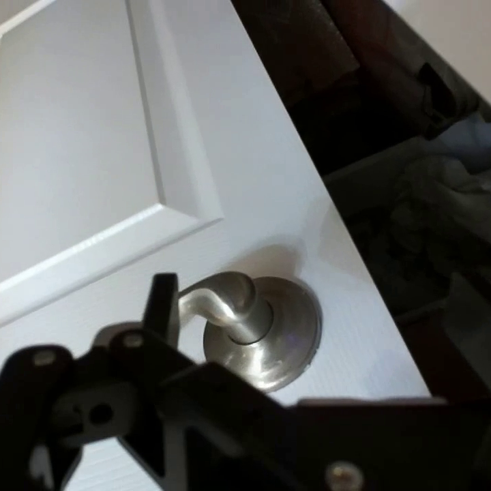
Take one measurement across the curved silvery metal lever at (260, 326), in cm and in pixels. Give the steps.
Physical size ~ 7.1 cm
Edge pixels: (189, 287), (313, 355)
Apparent size = sqrt((313 - 189)**2 + (355 - 287)**2) = 141 px
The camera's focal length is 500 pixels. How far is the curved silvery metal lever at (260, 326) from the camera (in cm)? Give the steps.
Distance = focal length * physical size / apparent size = 500 * 7.1 / 141 = 25.2 cm
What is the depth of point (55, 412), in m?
0.095
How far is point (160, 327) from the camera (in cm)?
12.5
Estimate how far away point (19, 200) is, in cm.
47.5
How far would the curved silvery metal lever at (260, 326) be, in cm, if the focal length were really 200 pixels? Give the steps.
Distance = focal length * physical size / apparent size = 200 * 7.1 / 141 = 10.1 cm
